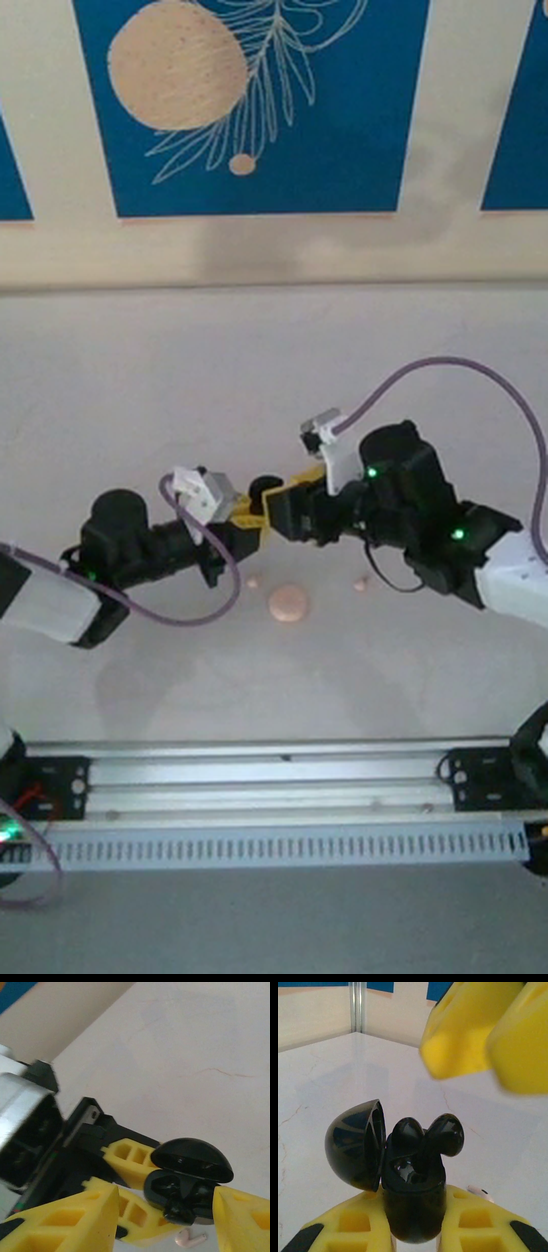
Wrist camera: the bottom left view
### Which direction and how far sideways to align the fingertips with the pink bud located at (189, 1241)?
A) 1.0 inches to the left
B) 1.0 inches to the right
B

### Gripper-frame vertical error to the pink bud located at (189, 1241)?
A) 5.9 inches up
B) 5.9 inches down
B

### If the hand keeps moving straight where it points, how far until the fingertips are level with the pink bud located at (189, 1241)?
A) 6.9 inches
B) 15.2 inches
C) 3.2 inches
C

